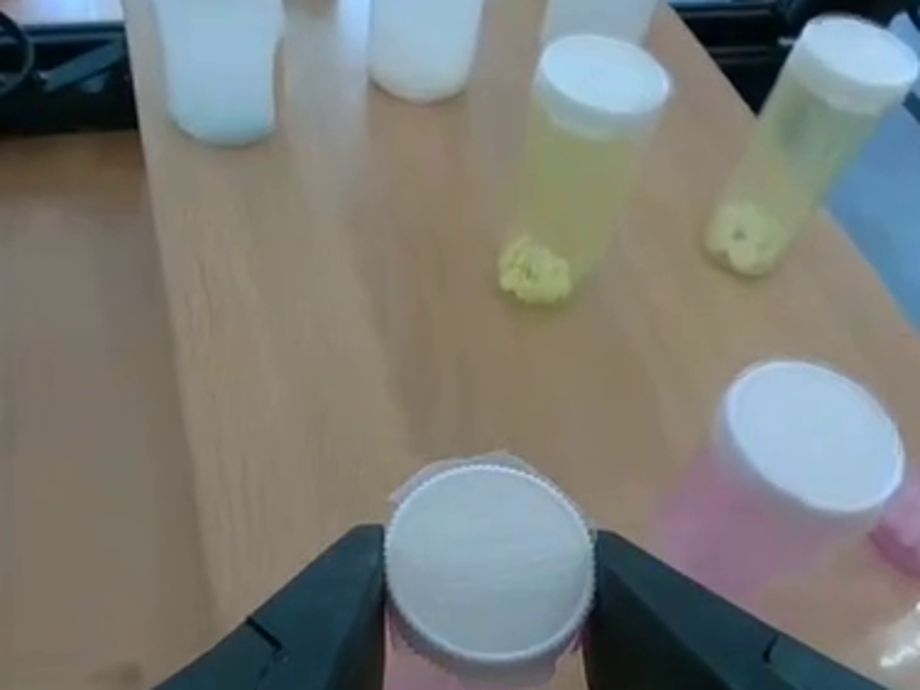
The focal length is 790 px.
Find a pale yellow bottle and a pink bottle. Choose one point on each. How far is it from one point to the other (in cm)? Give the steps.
Pale yellow bottle: at (847, 74), depth: about 17.3 cm
Pink bottle: at (789, 483), depth: about 11.0 cm
Gap in the image plane: about 9.6 cm
Depth gap = 17.3 - 11.0 = 6.3 cm
Distance = sqrt(gap in the image plane^2 + depth gap^2) = sqrt(9.6^2 + 6.3^2) = 11.5 cm
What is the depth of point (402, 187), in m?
0.22
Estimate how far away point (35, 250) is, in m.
0.39
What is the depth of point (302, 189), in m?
0.22
